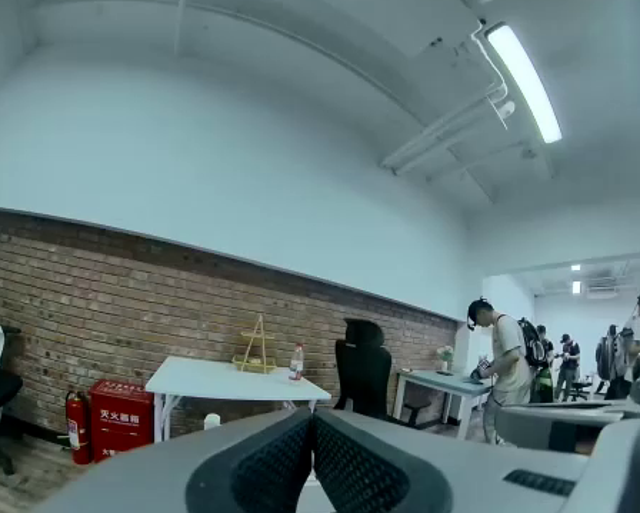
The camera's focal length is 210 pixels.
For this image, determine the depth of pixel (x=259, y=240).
138.7 centimetres or so.
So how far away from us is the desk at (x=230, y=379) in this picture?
87.7 centimetres from the camera.
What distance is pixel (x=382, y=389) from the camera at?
Pixel (x=382, y=389) sits about 105.9 centimetres away.
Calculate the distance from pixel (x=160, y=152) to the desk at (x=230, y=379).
~144.8 centimetres
